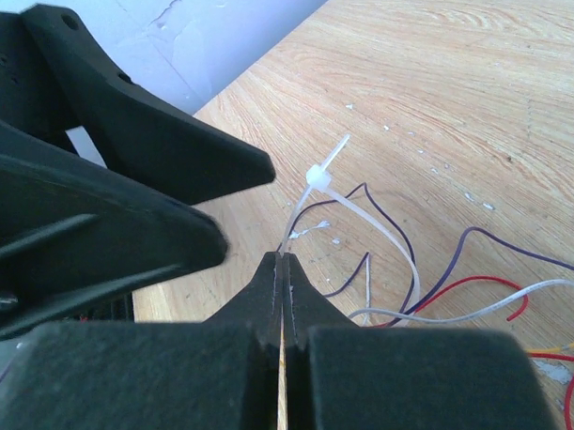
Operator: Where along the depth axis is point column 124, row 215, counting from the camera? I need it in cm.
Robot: ~9.9 cm
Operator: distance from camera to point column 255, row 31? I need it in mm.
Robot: ~647 mm
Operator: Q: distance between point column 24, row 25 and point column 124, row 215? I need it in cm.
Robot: ~10.9 cm
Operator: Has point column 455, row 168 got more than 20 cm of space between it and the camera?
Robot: Yes
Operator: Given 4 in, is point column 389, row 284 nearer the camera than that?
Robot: No
